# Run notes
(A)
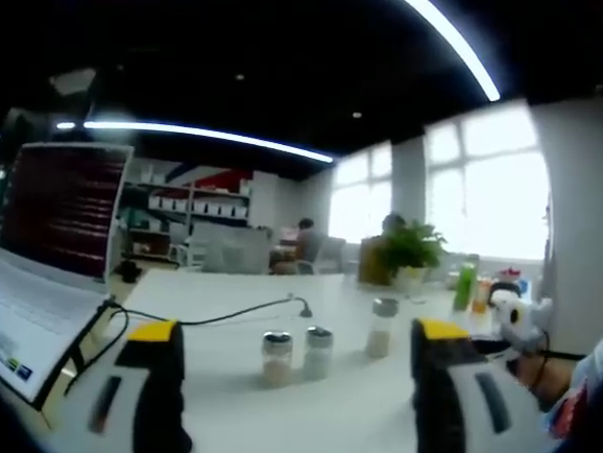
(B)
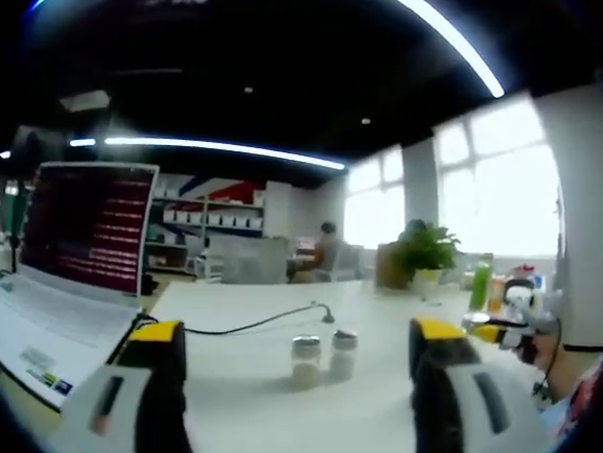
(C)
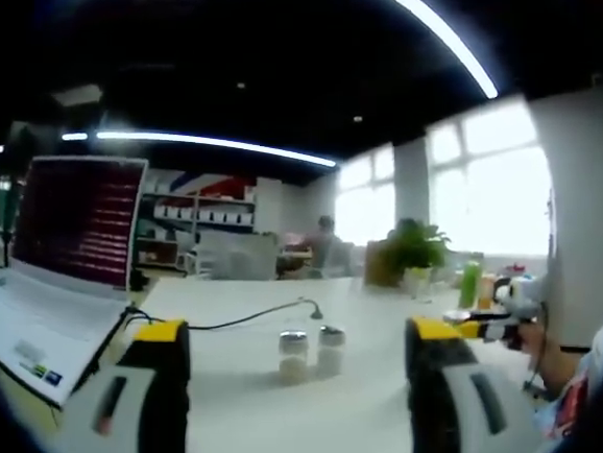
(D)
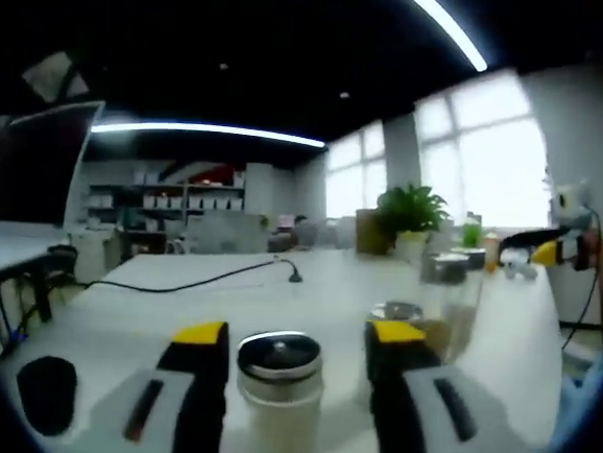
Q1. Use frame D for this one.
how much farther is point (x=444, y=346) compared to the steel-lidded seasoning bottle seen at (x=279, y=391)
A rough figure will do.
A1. 8 cm.

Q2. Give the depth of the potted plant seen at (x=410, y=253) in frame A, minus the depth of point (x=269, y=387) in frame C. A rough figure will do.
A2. 71 cm.

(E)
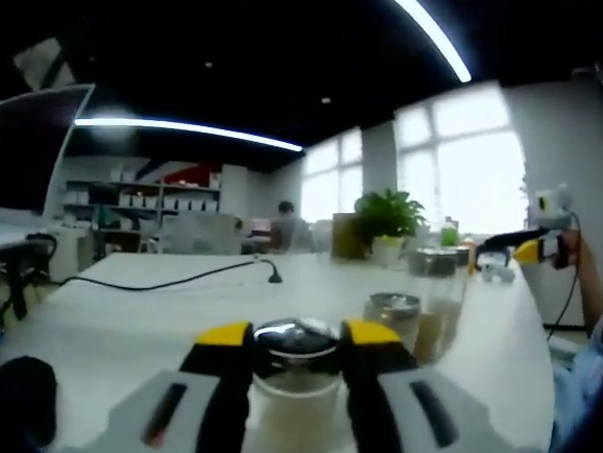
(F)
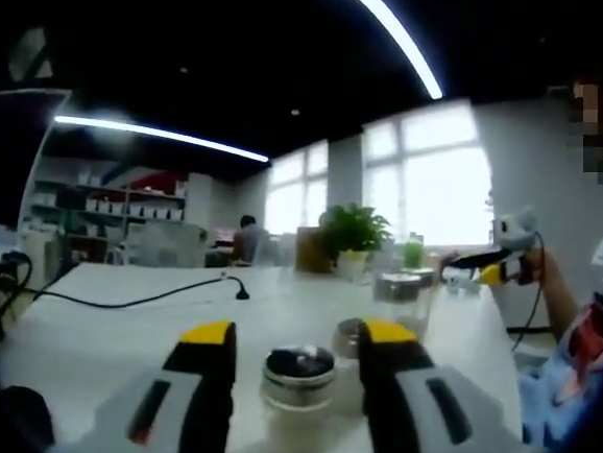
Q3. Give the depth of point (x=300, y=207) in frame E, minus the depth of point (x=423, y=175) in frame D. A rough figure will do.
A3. 213 cm.

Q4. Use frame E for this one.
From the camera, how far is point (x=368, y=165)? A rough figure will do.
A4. 313 cm.

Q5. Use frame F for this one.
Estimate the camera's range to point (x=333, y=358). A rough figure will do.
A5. 11 cm.

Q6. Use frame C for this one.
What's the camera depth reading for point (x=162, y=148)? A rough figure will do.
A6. 400 cm.

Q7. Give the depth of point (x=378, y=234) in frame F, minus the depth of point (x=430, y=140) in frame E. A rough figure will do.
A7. -123 cm.

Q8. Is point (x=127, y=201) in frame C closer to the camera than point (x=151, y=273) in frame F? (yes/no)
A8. Yes.

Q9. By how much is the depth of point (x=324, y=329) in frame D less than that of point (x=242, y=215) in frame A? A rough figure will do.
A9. 466 cm.

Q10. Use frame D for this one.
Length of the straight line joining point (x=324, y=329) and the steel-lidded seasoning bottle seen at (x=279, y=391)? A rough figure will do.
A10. 23 cm.

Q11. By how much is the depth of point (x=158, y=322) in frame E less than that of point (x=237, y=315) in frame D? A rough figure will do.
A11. 9 cm.

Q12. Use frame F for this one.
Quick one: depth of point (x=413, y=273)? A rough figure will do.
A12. 27 cm.

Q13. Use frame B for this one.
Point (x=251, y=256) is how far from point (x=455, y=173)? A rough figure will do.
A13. 256 cm.

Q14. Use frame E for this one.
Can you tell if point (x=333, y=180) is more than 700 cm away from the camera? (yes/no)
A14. No.

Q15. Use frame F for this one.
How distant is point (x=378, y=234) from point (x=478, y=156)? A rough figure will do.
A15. 194 cm.

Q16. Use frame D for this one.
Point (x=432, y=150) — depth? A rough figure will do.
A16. 234 cm.

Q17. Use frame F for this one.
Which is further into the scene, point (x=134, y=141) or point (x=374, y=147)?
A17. Point (x=134, y=141).

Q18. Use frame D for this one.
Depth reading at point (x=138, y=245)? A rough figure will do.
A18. 387 cm.

